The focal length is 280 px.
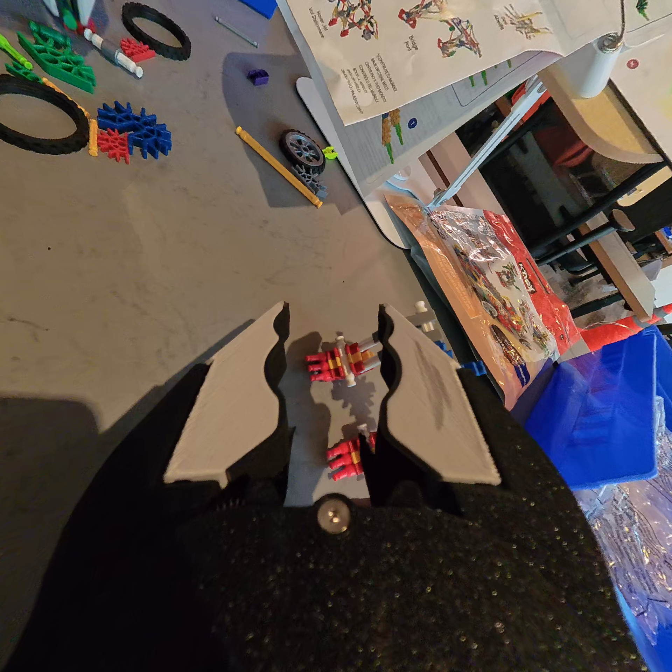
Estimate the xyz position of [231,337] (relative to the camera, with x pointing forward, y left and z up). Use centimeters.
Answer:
(16.5, 6.1, -0.1)

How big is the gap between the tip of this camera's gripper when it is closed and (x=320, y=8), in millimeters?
179

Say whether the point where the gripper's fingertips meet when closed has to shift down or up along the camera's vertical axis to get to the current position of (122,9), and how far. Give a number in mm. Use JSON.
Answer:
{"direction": "up", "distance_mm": 223}

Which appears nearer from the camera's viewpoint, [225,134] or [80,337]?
[80,337]

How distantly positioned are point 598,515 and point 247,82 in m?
0.475

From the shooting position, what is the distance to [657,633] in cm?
20.9

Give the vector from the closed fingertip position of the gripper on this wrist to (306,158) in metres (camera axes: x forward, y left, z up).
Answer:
(0.110, 0.028, 0.150)

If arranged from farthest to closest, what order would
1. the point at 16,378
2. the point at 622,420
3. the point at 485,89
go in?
the point at 622,420 > the point at 485,89 > the point at 16,378

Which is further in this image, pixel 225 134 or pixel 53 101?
pixel 225 134

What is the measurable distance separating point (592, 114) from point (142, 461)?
0.300 metres

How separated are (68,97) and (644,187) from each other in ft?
6.975

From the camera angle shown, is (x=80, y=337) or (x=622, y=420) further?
(x=622, y=420)

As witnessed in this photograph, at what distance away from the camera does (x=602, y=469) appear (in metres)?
0.173

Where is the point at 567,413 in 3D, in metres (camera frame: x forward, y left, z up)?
(0.261, -0.214, -0.072)

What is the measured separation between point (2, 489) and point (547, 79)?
363 mm

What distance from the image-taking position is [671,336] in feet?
11.413

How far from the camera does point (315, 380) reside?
17.7 centimetres

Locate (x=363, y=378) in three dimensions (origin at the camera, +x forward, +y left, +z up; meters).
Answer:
(0.206, -0.020, -0.031)

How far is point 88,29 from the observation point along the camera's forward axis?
0.600 ft

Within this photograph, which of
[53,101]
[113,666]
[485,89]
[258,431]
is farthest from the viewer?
[485,89]

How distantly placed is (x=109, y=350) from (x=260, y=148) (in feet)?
0.631

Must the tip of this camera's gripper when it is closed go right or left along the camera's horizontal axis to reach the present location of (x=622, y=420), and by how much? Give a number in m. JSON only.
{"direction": "right", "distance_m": 0.209}

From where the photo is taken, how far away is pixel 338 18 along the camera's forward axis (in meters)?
0.164

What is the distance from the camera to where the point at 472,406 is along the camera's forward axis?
79 millimetres

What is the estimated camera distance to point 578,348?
0.469 m

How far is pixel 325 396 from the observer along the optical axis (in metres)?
0.183

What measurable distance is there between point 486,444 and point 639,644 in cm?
23.0
